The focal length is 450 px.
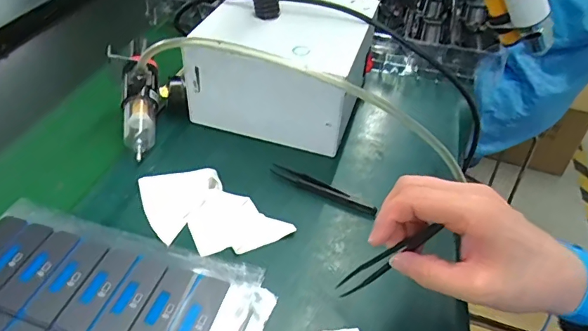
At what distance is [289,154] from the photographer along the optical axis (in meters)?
0.483

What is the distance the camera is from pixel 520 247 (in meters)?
0.258

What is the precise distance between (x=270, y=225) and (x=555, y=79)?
0.695 m

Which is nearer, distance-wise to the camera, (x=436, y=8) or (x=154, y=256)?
(x=154, y=256)

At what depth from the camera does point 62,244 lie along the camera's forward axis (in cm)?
36.3

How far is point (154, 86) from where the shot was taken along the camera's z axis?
48.9 centimetres

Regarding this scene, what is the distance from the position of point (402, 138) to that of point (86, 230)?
0.330m

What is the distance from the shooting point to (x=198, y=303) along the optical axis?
1.088ft

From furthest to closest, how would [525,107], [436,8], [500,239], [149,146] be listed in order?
[525,107], [436,8], [149,146], [500,239]

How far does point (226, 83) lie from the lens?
466 millimetres

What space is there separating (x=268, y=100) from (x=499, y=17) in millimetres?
224

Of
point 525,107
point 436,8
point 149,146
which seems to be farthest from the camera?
point 525,107

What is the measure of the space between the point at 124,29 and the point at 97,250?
2.228 feet

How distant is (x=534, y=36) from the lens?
35.9 centimetres

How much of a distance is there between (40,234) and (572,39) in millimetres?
736

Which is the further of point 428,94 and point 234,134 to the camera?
point 428,94

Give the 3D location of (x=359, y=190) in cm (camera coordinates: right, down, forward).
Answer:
(6.6, 2.5, 45.5)

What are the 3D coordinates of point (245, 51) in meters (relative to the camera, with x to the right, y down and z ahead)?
(-0.043, -0.102, 0.403)

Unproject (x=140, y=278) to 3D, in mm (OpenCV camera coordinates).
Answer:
(-117, 86, 344)

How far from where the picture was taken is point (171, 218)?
411 mm

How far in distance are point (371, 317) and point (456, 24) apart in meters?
0.467

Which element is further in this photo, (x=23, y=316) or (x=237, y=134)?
(x=237, y=134)

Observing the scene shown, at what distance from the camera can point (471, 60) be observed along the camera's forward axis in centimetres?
59.1
